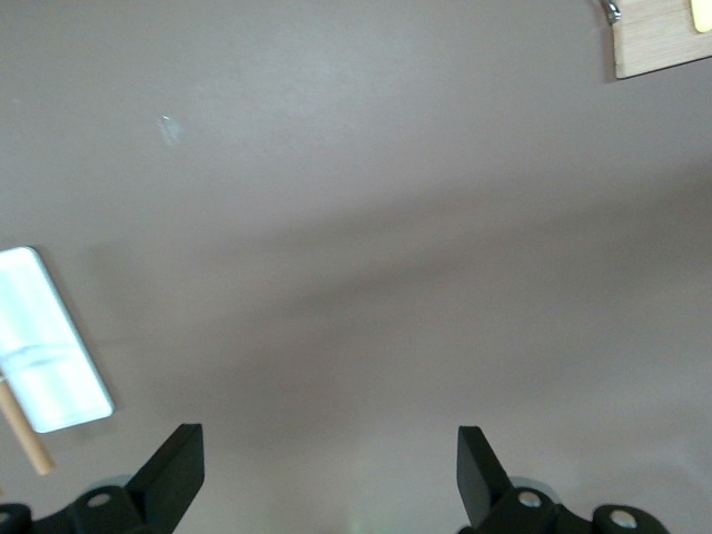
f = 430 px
Q1. What distance separates pixel [391, 476] from the camera?
A1. It's about 25.3 inches away.

Q2. What distance separates pixel [155, 184] from the camera?
A2. It's about 19.7 inches away.

Q3. What distance separates pixel [403, 307] from the camera?
A3. It's about 22.2 inches away.

Q4. What distance separates pixel [50, 151] from the camera?
A4. It's about 19.0 inches away.

Q5. What distance separates pixel [438, 393] from the camera?
A5. It's about 23.8 inches away.

